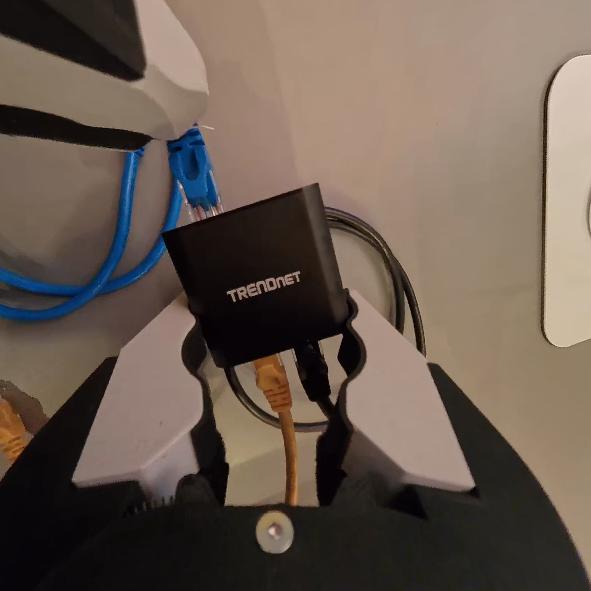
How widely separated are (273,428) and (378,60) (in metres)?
0.247

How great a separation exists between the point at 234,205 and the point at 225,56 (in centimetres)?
7.7

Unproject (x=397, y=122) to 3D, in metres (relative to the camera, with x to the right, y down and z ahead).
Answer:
(0.064, -0.111, 0.218)

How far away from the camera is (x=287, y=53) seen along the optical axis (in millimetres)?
189

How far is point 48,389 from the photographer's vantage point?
16.2cm

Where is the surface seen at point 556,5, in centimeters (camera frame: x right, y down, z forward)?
(18.0, -20.0, 25.0)

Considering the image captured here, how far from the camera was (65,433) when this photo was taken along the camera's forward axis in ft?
0.205

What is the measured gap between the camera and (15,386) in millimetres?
157

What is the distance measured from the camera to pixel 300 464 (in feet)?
0.739

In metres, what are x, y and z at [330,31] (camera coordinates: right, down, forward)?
(0.018, -0.152, 0.196)

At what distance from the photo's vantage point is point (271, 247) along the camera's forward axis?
0.101m

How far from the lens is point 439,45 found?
22.2 centimetres

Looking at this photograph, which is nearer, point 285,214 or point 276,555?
point 276,555

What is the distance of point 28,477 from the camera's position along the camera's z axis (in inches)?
2.12

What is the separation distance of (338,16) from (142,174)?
5.77 inches

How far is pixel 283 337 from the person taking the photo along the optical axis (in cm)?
10.9

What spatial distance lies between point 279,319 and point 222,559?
7.1 centimetres

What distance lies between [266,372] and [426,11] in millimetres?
245

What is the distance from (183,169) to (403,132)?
17.5cm
